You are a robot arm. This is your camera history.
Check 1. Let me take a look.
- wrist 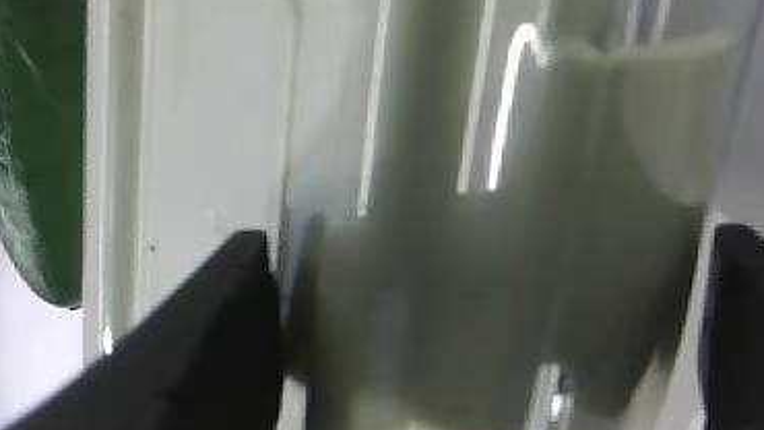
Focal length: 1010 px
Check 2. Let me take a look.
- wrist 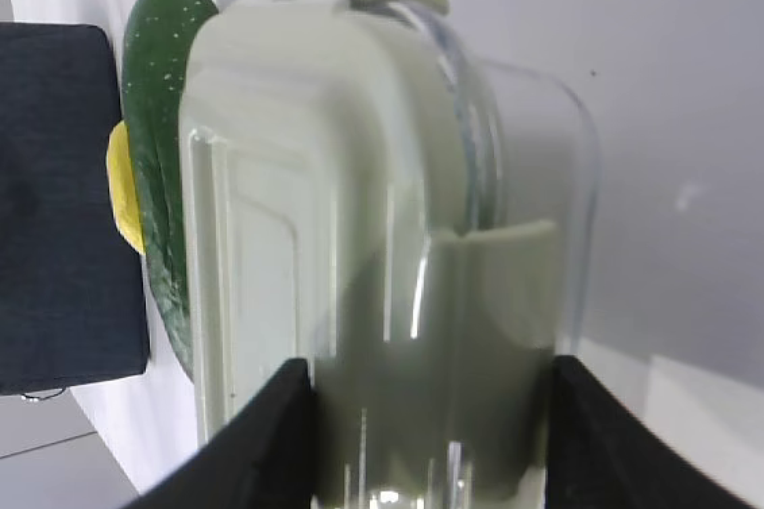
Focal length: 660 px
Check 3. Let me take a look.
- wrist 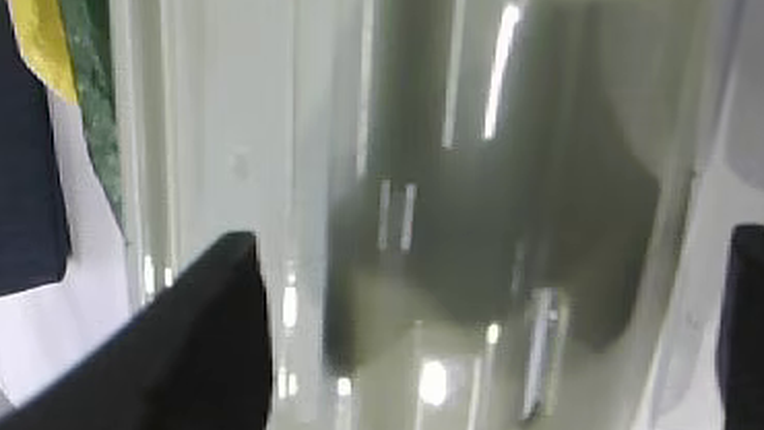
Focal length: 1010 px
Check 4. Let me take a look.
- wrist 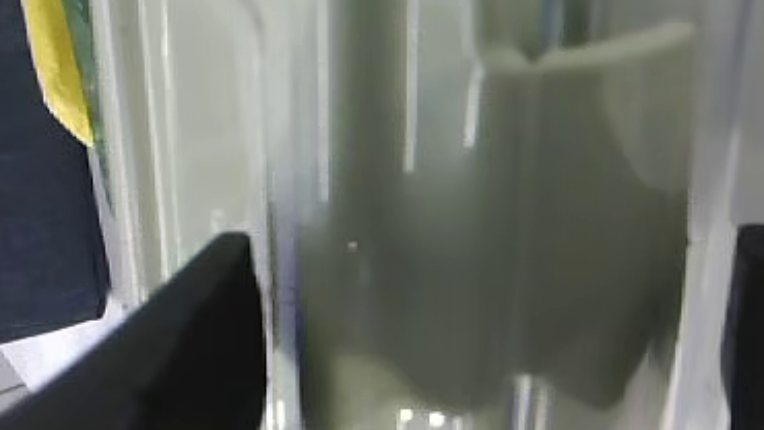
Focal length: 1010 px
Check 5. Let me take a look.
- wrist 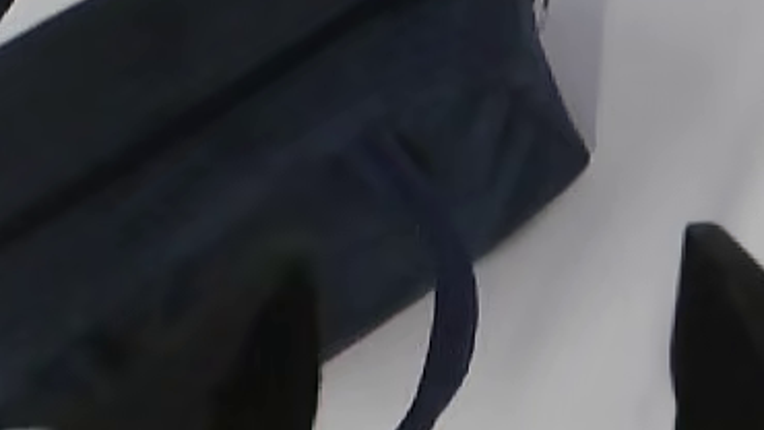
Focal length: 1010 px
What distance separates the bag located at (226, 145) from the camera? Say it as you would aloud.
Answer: thirty-three centimetres
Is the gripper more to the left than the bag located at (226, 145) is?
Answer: no
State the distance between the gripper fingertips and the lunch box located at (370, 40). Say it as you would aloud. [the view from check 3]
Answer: four centimetres
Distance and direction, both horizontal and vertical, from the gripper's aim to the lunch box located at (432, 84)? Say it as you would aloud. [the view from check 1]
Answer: one centimetre left; three centimetres up
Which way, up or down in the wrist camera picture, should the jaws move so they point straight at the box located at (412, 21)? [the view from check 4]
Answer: up
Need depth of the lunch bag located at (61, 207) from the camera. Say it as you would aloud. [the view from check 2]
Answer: forty-one centimetres
